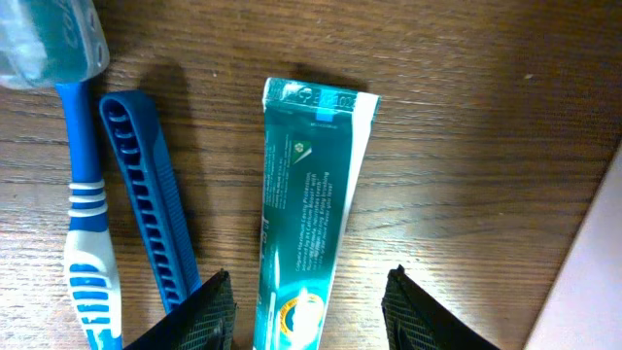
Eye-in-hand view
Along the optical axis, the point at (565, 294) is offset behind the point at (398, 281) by 4.8 centimetres.
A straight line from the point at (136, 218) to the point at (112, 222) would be 1.5 centimetres long.
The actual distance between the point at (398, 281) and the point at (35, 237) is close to 10.8 centimetres.
